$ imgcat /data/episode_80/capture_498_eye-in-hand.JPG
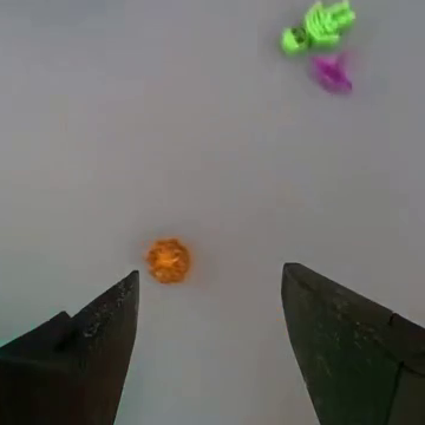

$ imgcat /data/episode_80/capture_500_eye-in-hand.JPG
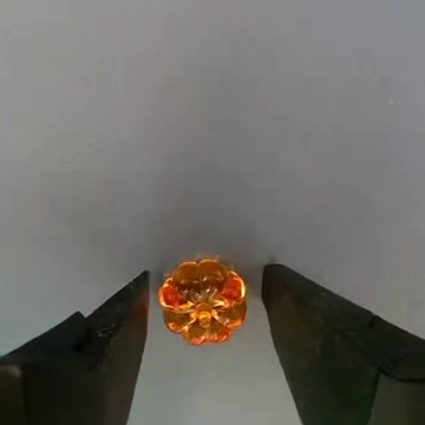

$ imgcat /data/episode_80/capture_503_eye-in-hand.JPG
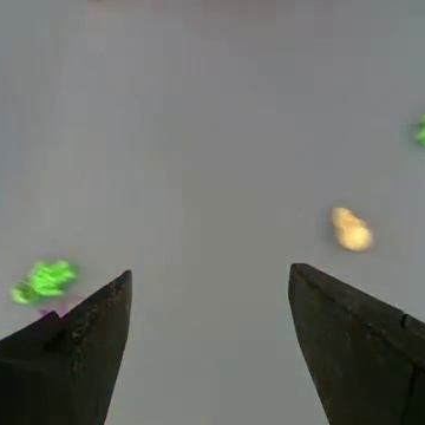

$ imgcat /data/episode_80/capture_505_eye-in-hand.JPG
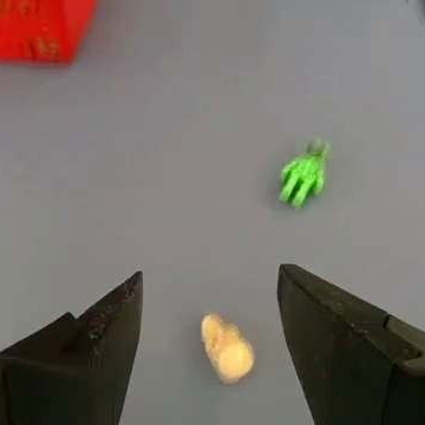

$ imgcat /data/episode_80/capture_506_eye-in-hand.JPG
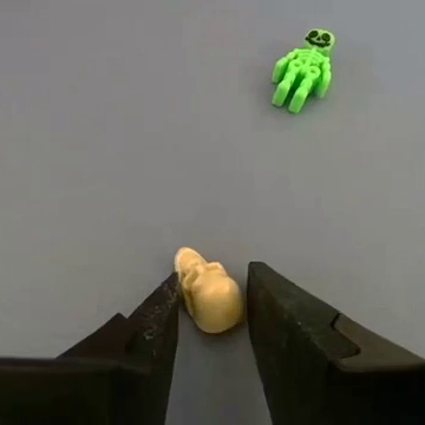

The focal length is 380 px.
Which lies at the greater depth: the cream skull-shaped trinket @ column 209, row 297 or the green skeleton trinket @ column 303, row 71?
green skeleton trinket
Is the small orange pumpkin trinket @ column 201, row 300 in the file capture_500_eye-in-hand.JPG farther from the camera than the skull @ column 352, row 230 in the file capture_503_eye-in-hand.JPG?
No.
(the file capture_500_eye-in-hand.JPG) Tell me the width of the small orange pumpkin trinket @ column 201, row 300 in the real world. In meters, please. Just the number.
0.021
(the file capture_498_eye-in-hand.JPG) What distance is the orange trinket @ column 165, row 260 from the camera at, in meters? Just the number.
0.193
